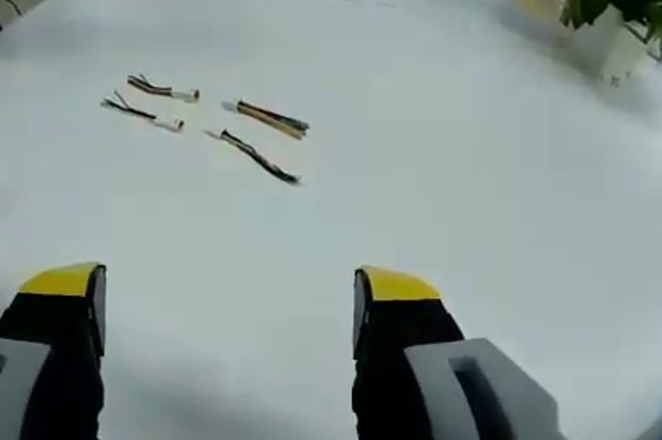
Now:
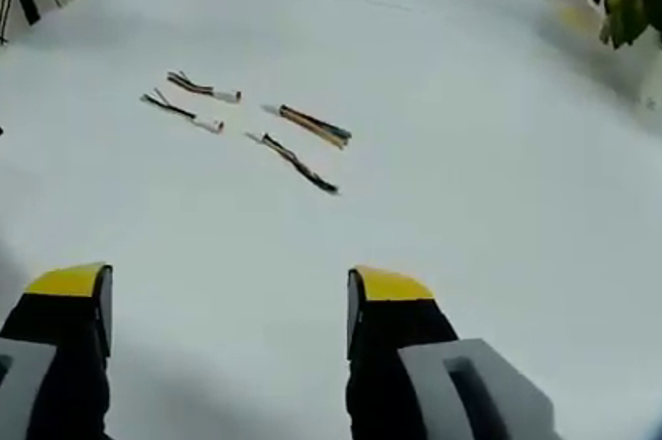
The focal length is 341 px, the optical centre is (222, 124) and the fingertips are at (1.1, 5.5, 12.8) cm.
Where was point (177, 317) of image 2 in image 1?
[157, 317]
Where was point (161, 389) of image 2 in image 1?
[151, 392]
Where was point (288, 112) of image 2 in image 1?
[246, 108]
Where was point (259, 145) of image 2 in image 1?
[218, 141]
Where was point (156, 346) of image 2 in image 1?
[141, 348]
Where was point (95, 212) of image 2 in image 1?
[64, 218]
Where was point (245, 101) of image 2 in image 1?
[203, 100]
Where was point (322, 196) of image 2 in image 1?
[283, 188]
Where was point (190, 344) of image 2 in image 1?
[173, 344]
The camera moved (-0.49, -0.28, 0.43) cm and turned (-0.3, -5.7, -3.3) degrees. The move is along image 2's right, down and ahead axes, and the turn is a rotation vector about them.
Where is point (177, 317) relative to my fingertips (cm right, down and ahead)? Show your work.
In image 1: (157, 317)
Lens distortion: too large to triangulate
Depth by eye ≈ 18.0 cm
Right of the camera ≈ -2.7 cm
Down from the camera ≈ 11.6 cm
Offset = (right, down, depth) - fingertips = (-2.7, 11.6, 18.0) - (1.1, 5.5, 12.8) = (-3.8, 6.1, 5.2) cm
Would the fingertips close on that exact spot? no
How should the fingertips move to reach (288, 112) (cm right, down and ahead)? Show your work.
In image 1: (246, 108)
Lens distortion: small
Corrected for the turn = (246, 108) rotated by (0.3, 5.7, 3.3) degrees = (281, 108)
Shift in x = 281 - 288 = -7 px, too small to triangulate
Depth by eye ≈ 29.7 cm
Right of the camera ≈ 5.9 cm
Down from the camera ≈ -1.0 cm
Offset = (right, down, depth) - fingertips = (5.9, -1.0, 29.7) - (1.1, 5.5, 12.8) = (4.8, -6.5, 16.9) cm
Would the fingertips close on that exact spot? no
